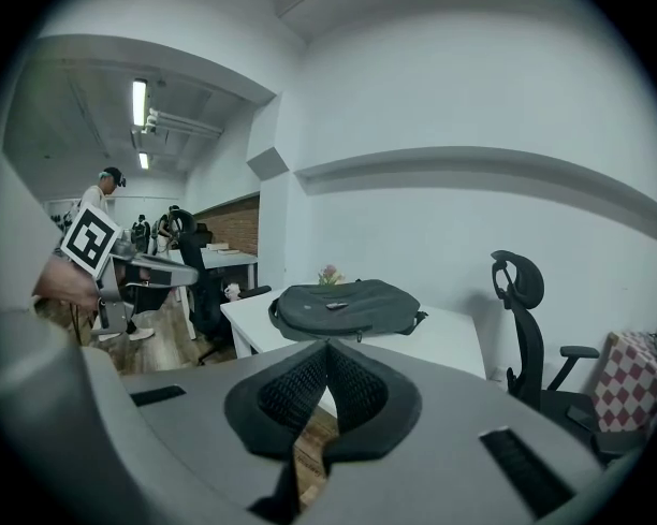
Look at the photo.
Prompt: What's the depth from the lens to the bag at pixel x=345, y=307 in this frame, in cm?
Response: Around 52.0 cm

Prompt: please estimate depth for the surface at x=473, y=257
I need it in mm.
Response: Around 649 mm

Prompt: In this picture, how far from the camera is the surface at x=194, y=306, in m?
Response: Around 0.890 m

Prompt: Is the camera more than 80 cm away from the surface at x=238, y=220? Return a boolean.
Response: True

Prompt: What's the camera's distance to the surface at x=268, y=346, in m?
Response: Around 0.371 m

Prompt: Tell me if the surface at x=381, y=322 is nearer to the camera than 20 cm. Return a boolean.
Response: False

